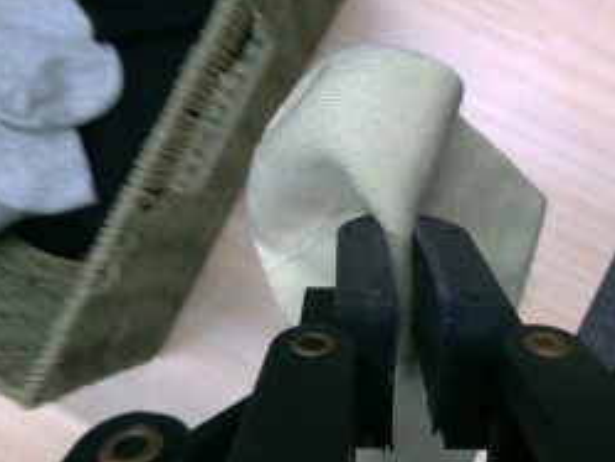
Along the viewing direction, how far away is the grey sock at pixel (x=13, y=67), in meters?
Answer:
Approximately 0.295 meters.
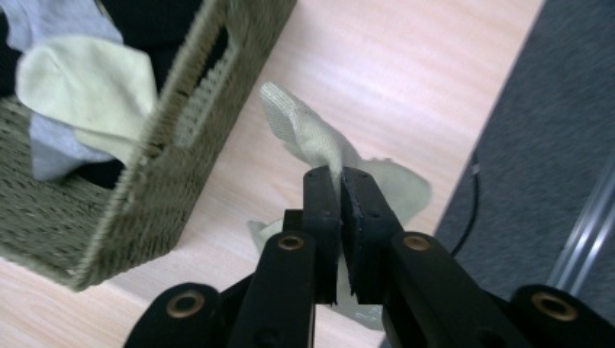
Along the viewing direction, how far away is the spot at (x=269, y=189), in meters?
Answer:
Approximately 0.275 meters.
